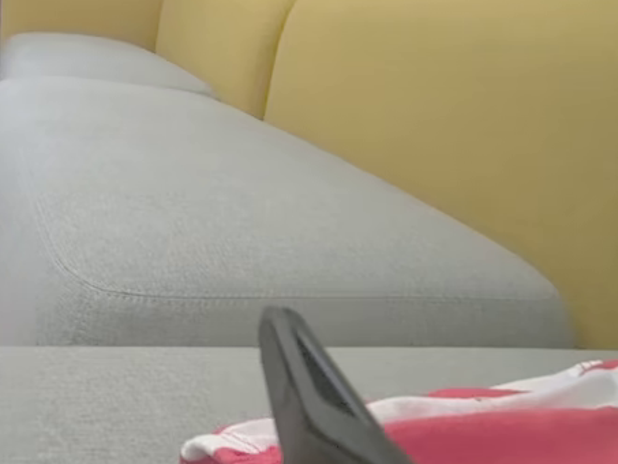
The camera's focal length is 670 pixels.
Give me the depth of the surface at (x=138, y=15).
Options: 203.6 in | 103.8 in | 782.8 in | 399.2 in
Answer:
103.8 in
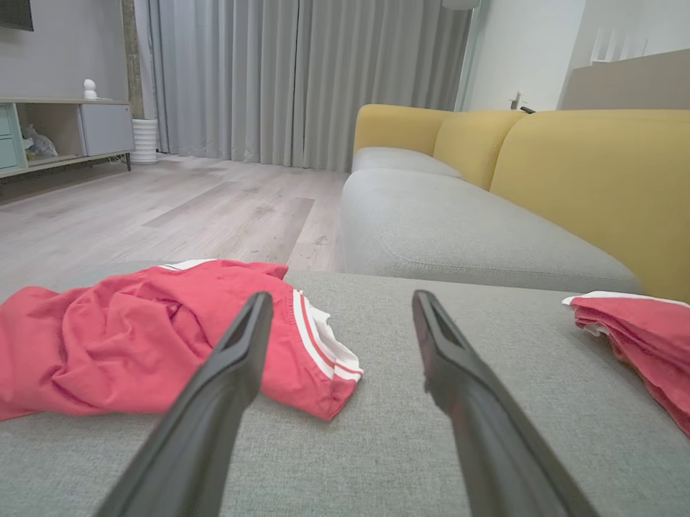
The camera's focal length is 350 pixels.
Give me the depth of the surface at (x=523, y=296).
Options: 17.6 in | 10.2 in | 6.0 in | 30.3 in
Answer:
17.6 in
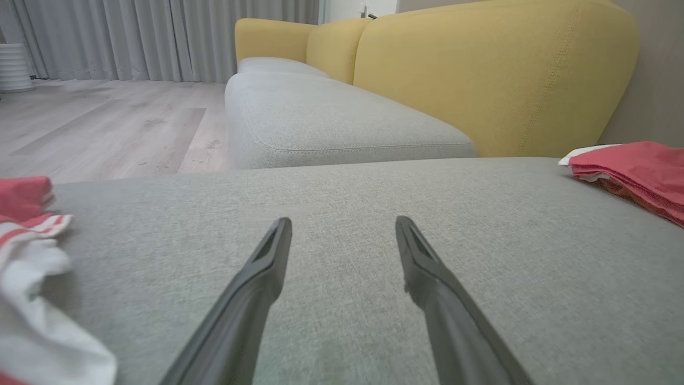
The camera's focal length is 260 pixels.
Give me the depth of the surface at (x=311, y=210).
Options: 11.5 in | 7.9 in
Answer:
7.9 in
